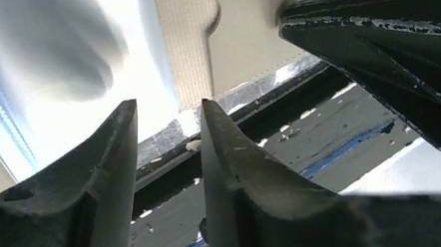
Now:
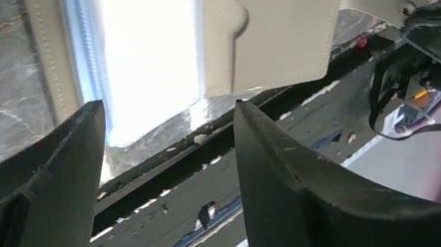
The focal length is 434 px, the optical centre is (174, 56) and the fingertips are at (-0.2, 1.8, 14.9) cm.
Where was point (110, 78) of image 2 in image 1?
[24, 111]
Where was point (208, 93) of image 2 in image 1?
[184, 105]
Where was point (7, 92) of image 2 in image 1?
out of view
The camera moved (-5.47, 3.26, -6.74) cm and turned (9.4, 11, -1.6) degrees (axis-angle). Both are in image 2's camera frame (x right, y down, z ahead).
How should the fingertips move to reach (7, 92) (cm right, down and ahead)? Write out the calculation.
Match in image 1: out of view, so can't triangulate
Estimated depth ≈ 18.0 cm
Right of the camera = (x − centre x) × depth ÷ focal length = (7 − 174) × 18.0 ÷ 434 = -6.9 cm
Down from the camera = (y − centre y) × depth ÷ focal length = (92 − 56) × 18.0 ÷ 434 = 1.5 cm
Offset = (right, down, depth) − fingertips = (-6.9, 1.5, 18.0) − (-0.2, 1.8, 14.9) = (-6.7, -0.3, 3.1) cm
Would the fingertips close on that exact spot? no
